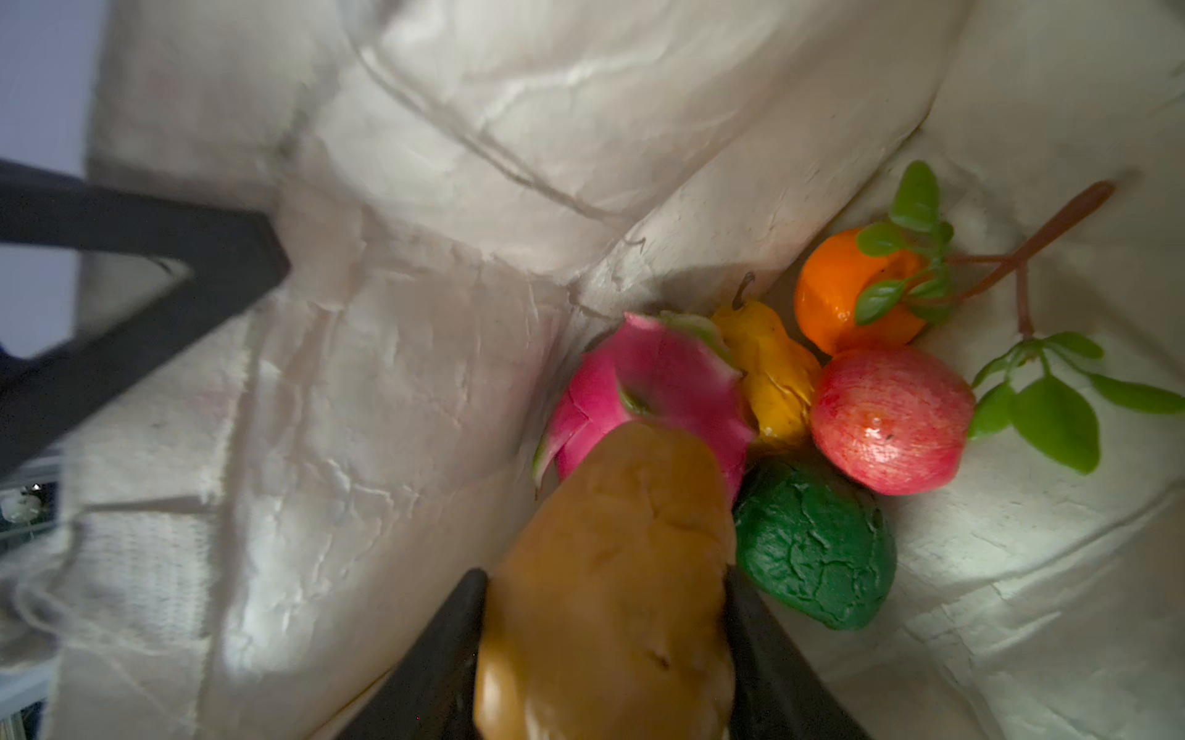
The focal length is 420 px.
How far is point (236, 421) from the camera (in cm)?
9.9
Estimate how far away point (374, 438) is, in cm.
12.9
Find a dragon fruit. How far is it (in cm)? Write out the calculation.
Pixel: (660, 374)
Edges: (564, 396), (743, 409)
Apparent size = sqrt((743 - 564)^2 + (409 - 396)^2) = 179 px
Physical size: about 7.5 cm
Depth = focal length * physical size / apparent size = 420 * 7.5 / 179 = 17.6 cm
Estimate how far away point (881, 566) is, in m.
0.166
